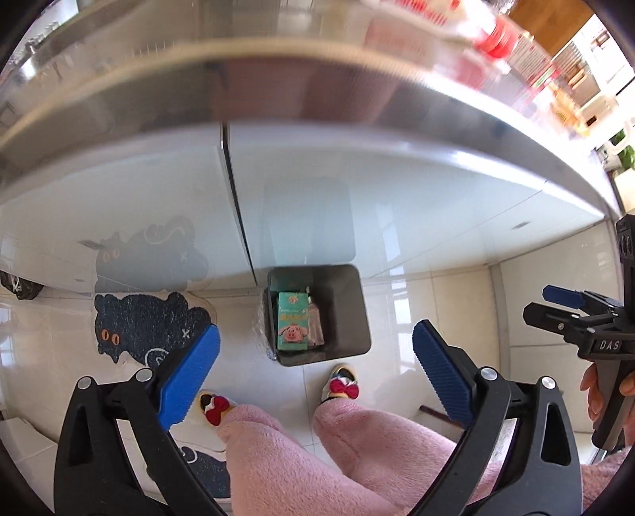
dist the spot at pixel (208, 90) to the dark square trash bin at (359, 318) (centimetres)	50
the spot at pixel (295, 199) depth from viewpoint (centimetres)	22
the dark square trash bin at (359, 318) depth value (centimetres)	51
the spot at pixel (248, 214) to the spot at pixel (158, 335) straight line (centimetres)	76
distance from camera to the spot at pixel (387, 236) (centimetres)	37
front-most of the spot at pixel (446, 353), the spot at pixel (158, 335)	spot at pixel (446, 353)
